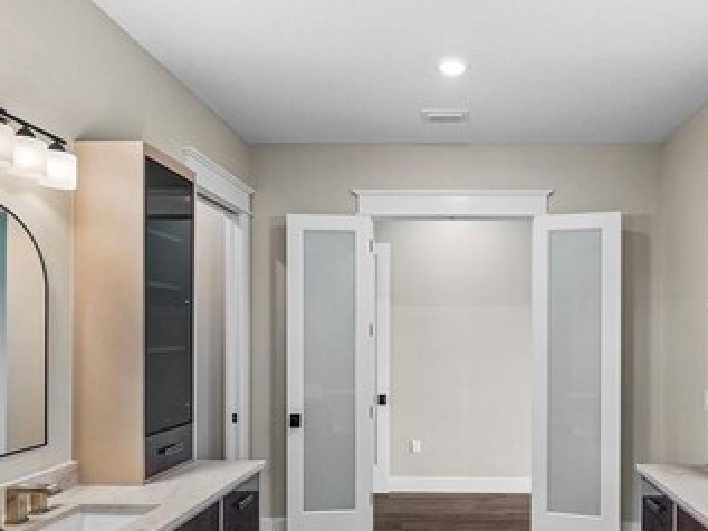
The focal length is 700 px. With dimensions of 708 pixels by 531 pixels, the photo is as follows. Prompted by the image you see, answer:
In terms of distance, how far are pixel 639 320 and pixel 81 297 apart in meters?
3.59

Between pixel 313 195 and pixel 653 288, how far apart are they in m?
2.53

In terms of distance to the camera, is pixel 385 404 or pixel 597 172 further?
pixel 385 404

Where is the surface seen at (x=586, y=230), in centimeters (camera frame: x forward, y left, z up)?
(471, -162, 24)

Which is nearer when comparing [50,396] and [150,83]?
[50,396]

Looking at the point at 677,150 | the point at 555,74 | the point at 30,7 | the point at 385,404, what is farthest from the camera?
the point at 385,404

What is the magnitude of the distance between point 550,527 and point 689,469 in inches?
77.6

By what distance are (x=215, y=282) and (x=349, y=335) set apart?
1.01 meters

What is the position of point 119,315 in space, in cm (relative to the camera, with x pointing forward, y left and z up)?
(290, 90, -21)

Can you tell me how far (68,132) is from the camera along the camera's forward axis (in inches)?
117

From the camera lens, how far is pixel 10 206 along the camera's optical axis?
260 centimetres

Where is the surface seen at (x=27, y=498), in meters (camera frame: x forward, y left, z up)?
(2.34, 1.03, -0.76)

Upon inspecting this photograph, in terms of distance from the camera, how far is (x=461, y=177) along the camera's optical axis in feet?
16.5

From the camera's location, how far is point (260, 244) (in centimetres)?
522

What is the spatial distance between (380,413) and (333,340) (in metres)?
1.68

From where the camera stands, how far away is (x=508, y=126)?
456 cm

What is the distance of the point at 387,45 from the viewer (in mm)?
3418

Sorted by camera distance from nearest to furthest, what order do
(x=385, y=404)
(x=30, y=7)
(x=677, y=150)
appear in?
(x=30, y=7)
(x=677, y=150)
(x=385, y=404)

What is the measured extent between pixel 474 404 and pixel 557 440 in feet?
5.94

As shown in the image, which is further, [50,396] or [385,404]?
[385,404]

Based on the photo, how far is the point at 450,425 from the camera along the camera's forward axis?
6.46 metres

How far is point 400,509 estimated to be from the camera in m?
5.75

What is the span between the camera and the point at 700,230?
3983mm
